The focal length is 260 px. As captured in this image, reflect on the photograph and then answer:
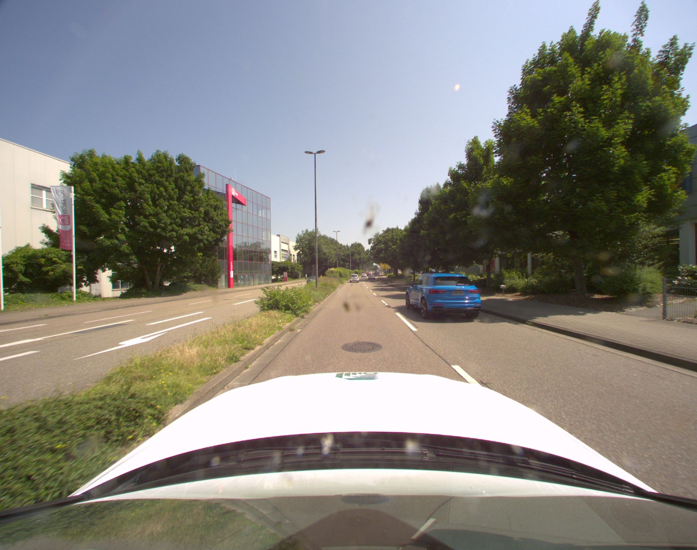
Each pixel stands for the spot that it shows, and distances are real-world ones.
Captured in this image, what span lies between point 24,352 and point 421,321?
999cm

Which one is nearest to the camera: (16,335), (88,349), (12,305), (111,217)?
(88,349)

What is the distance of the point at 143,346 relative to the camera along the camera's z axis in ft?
19.4

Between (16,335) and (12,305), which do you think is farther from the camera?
(12,305)

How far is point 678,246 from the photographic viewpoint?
13.5m

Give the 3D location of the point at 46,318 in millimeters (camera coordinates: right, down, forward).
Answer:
(-13854, 1990, 11758)

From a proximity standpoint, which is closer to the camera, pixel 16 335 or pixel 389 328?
pixel 389 328

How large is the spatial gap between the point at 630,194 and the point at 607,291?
3488 millimetres

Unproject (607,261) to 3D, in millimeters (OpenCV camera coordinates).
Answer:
(12074, -566, 12414)

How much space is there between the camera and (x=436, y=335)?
6412 millimetres

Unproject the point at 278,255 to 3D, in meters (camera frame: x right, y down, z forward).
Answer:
(-22.36, -5.24, 77.62)

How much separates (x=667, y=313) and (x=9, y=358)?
16.0 meters

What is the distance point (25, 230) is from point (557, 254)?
124ft

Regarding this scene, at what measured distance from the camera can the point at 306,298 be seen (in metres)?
11.3

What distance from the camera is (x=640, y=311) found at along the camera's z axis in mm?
7982

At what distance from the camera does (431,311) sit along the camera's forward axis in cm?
818

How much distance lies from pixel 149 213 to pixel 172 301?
6661 mm

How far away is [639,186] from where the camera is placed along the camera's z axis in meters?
8.68

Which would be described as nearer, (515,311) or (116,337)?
(116,337)

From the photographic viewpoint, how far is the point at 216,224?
24.1 metres

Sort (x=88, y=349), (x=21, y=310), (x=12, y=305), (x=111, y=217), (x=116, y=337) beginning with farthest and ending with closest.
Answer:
(x=111, y=217) → (x=12, y=305) → (x=21, y=310) → (x=116, y=337) → (x=88, y=349)

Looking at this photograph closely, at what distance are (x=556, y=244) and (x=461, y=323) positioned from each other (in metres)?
5.91

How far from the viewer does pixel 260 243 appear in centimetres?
5182
